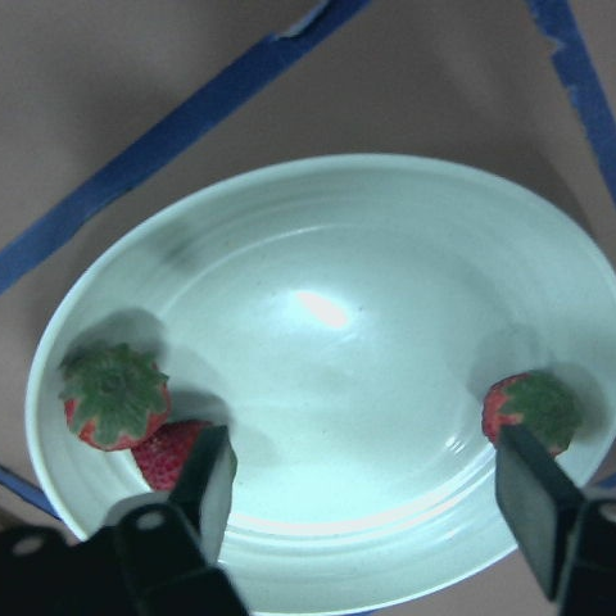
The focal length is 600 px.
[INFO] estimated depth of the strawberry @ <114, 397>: 18 centimeters
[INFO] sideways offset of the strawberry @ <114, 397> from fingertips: Left: 7 centimeters
